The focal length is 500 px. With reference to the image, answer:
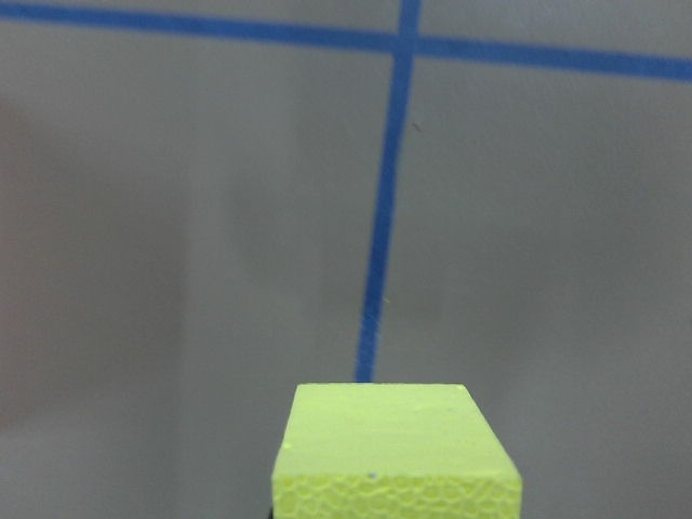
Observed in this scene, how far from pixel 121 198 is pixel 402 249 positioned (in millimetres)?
140

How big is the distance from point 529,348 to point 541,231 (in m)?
0.054

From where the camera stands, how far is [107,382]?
0.256 meters

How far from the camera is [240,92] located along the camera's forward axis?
23.3cm

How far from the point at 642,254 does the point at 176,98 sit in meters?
0.226

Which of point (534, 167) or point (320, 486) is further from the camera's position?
point (534, 167)

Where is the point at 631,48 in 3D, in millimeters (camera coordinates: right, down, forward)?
(123, -90, 214)

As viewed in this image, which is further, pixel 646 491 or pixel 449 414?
pixel 646 491

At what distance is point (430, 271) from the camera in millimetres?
232

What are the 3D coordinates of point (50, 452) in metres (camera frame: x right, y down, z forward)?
(-0.157, 0.104, 0.264)

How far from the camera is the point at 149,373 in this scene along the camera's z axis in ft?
0.829

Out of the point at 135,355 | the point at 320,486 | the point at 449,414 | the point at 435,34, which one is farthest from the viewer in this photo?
the point at 135,355

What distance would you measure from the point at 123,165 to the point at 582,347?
0.233 meters

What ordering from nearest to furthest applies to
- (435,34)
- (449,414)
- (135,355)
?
1. (449,414)
2. (435,34)
3. (135,355)

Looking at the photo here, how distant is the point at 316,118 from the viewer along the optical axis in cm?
23.0

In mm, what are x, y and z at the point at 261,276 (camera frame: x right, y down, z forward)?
(-41, 9, 240)

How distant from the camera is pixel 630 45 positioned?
0.214 metres

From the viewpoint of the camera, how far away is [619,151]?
21.9cm

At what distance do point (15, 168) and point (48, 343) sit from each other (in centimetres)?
9.0

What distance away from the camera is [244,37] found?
0.230m

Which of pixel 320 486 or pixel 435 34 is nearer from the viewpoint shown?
pixel 320 486

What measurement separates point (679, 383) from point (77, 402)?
0.964 feet

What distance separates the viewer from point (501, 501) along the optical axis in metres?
0.108
